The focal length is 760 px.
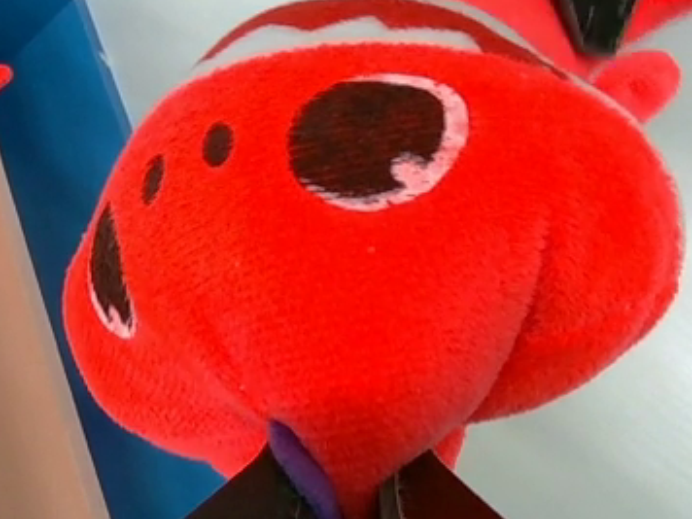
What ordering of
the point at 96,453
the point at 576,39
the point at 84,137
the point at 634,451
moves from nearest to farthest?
the point at 576,39, the point at 634,451, the point at 96,453, the point at 84,137

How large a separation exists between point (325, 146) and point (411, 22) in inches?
1.35

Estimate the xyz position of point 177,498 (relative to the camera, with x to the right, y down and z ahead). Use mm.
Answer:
(-113, 160, 497)

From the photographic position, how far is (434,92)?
4.33 inches

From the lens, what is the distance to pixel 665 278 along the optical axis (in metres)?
0.118

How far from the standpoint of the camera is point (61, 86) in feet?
1.986

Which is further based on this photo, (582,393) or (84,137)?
(84,137)

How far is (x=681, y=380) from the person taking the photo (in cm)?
37.0

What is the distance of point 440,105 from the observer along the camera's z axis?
109mm

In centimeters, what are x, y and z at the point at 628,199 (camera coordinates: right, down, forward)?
(4.1, -0.9, 11.2)

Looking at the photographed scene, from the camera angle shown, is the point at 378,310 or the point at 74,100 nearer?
the point at 378,310

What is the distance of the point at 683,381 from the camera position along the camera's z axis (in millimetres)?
369

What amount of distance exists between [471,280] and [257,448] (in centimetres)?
4.0

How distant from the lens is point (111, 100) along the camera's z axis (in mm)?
579

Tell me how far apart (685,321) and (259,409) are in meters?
0.327

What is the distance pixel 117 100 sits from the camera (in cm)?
58.4

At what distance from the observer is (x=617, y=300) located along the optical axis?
0.369 ft

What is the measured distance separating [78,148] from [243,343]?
0.532 metres

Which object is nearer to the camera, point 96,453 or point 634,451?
point 634,451

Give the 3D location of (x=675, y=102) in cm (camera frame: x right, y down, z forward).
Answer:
(16.7, -7.9, 39.0)

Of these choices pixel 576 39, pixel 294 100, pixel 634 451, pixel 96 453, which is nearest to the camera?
pixel 294 100

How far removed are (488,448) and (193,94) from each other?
1.101ft

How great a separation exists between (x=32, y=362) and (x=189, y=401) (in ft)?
1.032
